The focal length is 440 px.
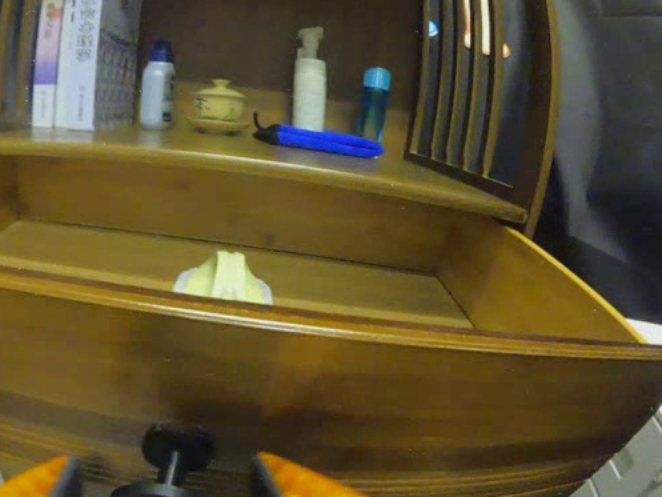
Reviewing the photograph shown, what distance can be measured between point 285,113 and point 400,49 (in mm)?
236

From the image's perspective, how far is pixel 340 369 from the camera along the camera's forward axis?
13.5cm

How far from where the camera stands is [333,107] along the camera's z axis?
25.97 inches

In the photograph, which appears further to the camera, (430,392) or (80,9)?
(80,9)

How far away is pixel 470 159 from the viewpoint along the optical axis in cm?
50.7

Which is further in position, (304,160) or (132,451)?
(304,160)

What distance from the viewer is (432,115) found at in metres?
0.615

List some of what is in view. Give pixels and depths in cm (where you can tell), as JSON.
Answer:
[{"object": "small white bottle", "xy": [157, 85], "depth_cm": 47.6}, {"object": "blue-capped bottle", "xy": [373, 101], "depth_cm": 57.4}, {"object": "counter", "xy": [99, 147], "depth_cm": 31.0}, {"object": "little lidded pot", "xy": [219, 107], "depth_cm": 51.3}, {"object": "dark round knob", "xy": [165, 480]}, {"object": "white pump bottle", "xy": [309, 80], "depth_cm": 55.9}]

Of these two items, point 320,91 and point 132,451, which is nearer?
point 132,451

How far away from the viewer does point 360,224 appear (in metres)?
0.468

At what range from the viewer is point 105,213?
1.375 feet

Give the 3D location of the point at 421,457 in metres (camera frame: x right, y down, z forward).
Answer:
(0.045, 0.094, 0.159)

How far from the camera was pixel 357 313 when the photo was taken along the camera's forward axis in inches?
14.94

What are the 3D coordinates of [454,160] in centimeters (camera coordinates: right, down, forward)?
(16.8, -12.7, 54.3)

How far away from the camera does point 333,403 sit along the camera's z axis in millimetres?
140

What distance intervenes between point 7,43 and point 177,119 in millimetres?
297

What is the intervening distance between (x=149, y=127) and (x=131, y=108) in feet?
0.279

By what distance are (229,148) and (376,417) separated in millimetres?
324
